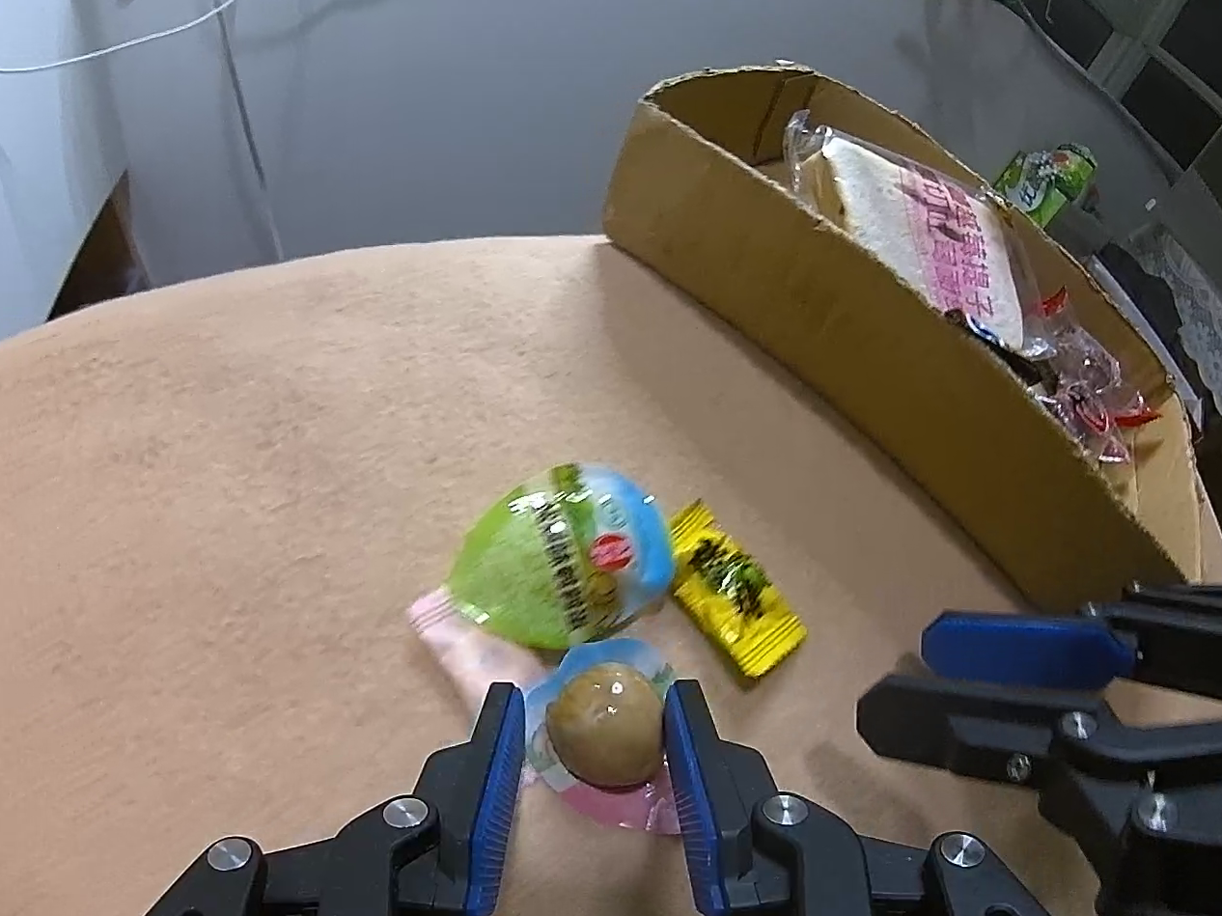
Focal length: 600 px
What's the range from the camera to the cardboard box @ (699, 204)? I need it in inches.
It's about 6.4 in away.
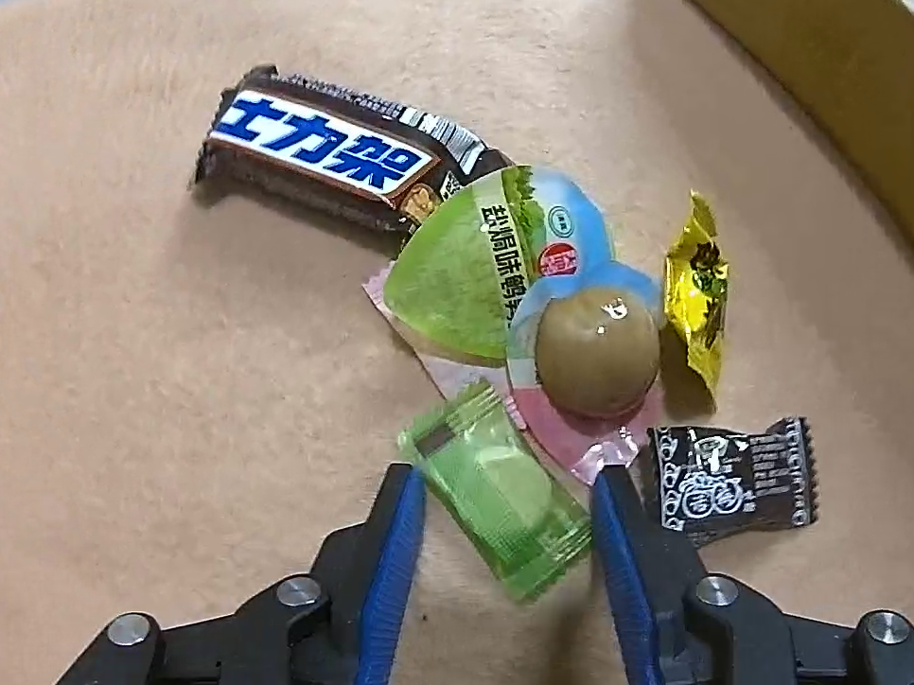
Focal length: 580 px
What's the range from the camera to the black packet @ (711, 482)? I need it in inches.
It's about 4.8 in away.
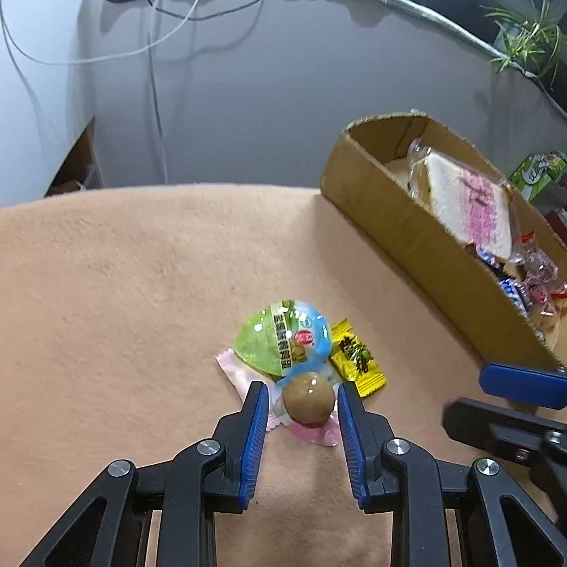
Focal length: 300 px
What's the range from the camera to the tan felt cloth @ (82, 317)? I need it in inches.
It's about 5.7 in away.
